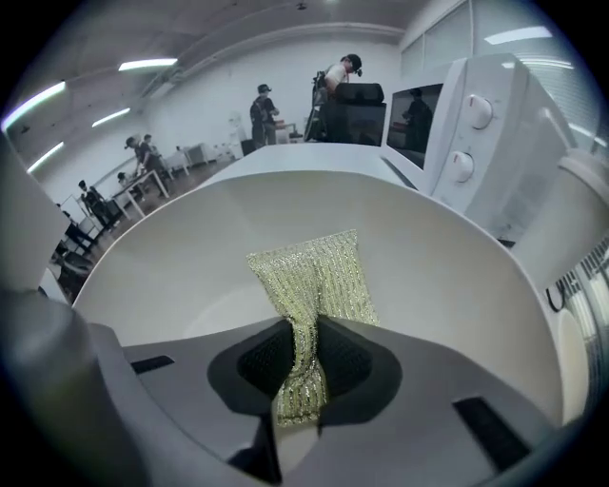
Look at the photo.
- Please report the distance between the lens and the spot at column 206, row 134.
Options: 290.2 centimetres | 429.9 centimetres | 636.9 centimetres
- 290.2 centimetres
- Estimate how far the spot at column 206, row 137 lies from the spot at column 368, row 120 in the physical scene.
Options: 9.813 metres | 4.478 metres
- 4.478 metres
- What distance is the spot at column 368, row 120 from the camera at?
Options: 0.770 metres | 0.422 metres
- 0.770 metres
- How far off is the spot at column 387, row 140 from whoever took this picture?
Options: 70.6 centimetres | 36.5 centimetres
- 36.5 centimetres
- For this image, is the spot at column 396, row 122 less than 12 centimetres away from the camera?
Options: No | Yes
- No
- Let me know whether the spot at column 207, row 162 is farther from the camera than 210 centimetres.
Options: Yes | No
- Yes
